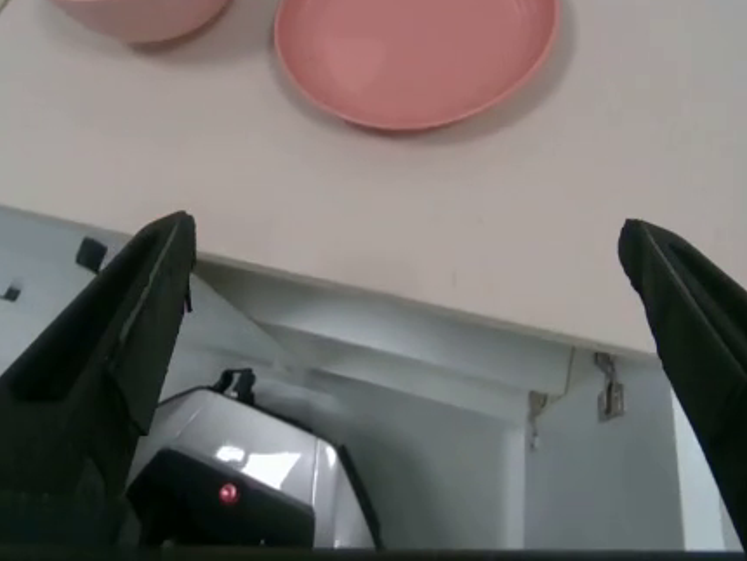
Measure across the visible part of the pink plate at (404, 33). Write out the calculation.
Actual size: about 17.6 cm
Opposite edges: (275, 33), (555, 33)
Size in pixels = 555 - 275 = 280 px
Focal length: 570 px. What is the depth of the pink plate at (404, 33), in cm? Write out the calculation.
Distance = focal length * actual size / size in pixels = 570 * 17.6 / 280 = 35.8 cm
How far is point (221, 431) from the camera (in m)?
1.012
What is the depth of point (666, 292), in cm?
10.6
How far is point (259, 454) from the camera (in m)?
0.997
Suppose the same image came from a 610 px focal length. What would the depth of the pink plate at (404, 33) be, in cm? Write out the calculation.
Distance = focal length * actual size / size in pixels = 610 * 17.6 / 280 = 38.3 cm
